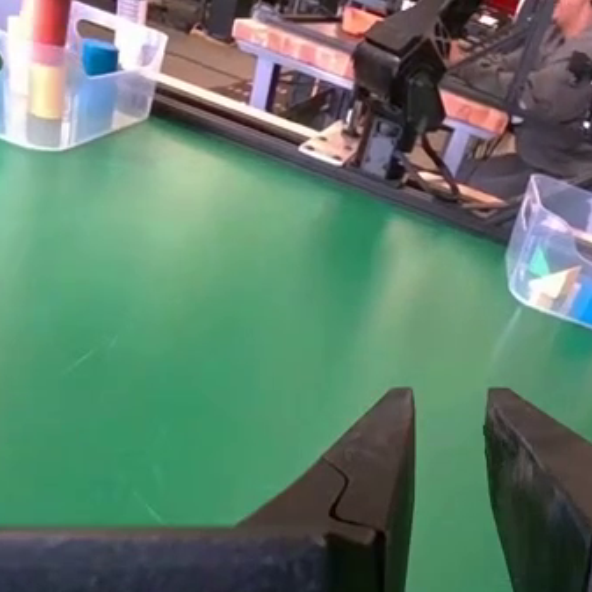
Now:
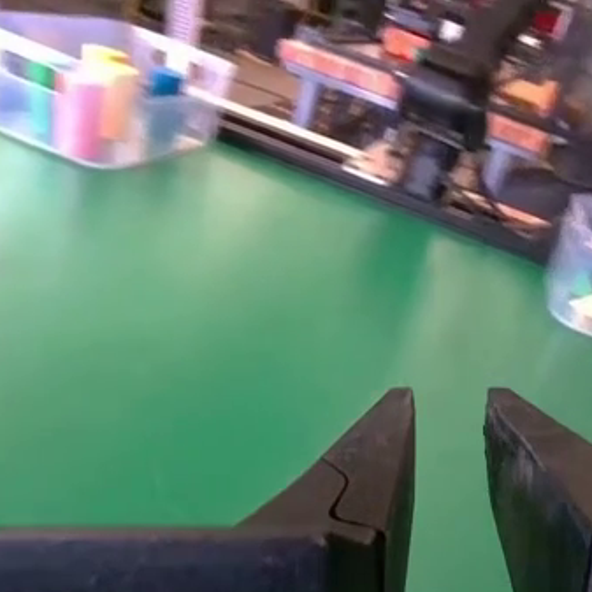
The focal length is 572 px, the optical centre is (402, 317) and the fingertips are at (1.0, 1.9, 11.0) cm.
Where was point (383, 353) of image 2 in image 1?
[342, 337]
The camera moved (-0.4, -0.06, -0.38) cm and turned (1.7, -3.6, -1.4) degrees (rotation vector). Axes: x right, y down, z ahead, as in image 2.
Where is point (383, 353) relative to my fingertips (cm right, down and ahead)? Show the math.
In image 1: (342, 337)
Lens distortion: small
Without the rotation = (342, 337) rotated by (-1.7, 3.6, 1.4) degrees = (377, 353)
Parallax in x = 377 - 383 = -6 px, too small to triangulate
Depth by eye ~ 35.9 cm
Right of the camera = (x - centre x) * depth / focal length = (383 - 402) * 35.9 / 572 = -1.2 cm
Down from the camera = (y - centre y) * depth / focal length = (353 - 317) * 35.9 / 572 = 2.3 cm
Offset = (right, down, depth) - fingertips = (-1.2, 2.3, 35.9) - (1.0, 1.9, 11.0) = (-2.2, 0.4, 24.9) cm
Between the fingers? no
